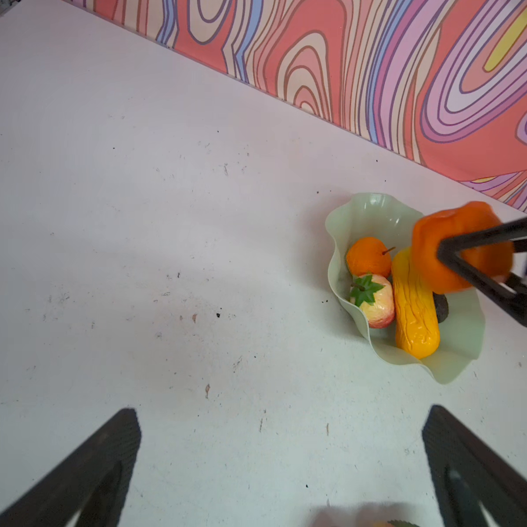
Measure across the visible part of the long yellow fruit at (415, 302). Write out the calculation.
Actual span ≈ 4.1 cm
Edges: (395, 304), (433, 302)
Span in pixels = √((433 − 395)² + (304 − 302)²) = 38 px
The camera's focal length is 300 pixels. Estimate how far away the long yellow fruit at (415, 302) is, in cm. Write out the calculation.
Depth = focal length × actual span ÷ span in pixels = 300 × 4.1 ÷ 38 = 32.4 cm
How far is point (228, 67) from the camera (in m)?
0.532
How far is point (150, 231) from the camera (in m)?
0.313
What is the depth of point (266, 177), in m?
0.425
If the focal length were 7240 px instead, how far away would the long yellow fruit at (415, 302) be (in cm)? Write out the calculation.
Depth = focal length × actual span ÷ span in pixels = 7240 × 4.1 ÷ 38 = 781.2 cm
